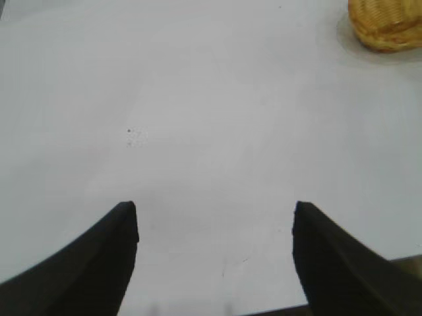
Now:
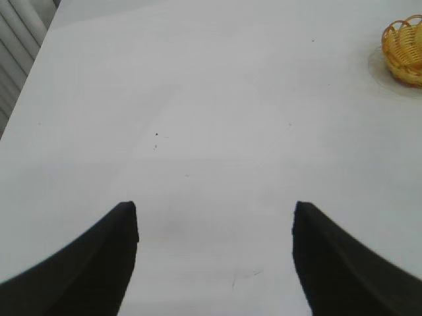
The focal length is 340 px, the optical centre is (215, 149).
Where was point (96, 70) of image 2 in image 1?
[57, 66]
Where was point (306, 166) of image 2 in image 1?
[285, 145]
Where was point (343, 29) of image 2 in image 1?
out of view
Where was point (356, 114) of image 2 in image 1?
[329, 86]
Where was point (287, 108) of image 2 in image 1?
[260, 87]
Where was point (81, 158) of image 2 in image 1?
[53, 162]
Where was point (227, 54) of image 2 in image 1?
[193, 35]
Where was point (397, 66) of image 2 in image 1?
[365, 34]
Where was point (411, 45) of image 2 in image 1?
[377, 8]
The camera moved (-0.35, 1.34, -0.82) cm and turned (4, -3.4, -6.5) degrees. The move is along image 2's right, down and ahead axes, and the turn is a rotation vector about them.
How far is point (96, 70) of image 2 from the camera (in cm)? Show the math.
In image 1: (57, 66)
Lens distortion: small
Without the rotation = (57, 66) rotated by (-4, 3.4, 6.5) degrees = (92, 77)
Disparity in y = 77 - 70 = 7 px, too small to triangulate
Depth by eye: about 51.4 cm
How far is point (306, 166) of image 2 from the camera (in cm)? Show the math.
In image 1: (285, 145)
Lens distortion: small
Without the rotation = (285, 145) rotated by (-4, 3.4, 6.5) degrees = (305, 178)
Disparity in y = 178 - 166 = 12 px
Pixels from centre = 178 - 149 = 29 px
Depth = (focal length * move down - pixels from centre * move ahead) / disparity = (340 * 1.34 - 29 * (-0.82)) / 12 = (455.6 - (-23.78)) / 12 = 479.38 / 12 = 39.9 cm
